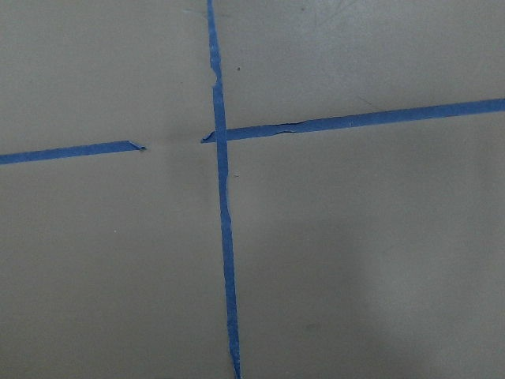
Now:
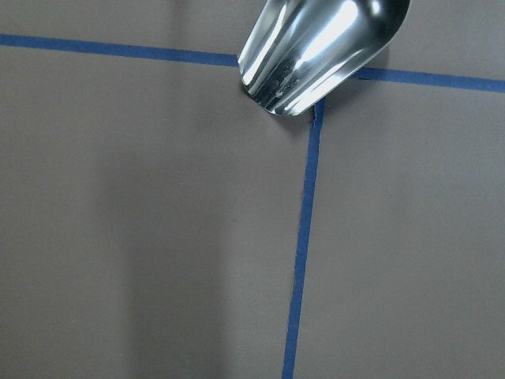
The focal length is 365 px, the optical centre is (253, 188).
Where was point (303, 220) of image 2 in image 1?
out of view
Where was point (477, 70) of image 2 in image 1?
out of view
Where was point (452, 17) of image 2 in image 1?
out of view
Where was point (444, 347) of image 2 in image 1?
out of view
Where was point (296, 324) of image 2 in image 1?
out of view
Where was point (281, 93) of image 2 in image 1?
out of view
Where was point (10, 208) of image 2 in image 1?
[385, 298]
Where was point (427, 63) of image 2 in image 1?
out of view
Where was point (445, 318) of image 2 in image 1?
out of view
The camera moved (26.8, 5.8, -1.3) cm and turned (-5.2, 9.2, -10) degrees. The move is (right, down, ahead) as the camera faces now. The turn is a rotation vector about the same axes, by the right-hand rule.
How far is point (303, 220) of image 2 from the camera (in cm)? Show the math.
Same point in image 1: out of view, so can't triangulate
Depth: about 32.7 cm
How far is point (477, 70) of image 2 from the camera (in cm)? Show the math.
Same point in image 1: out of view, so can't triangulate
Depth: about 31.2 cm
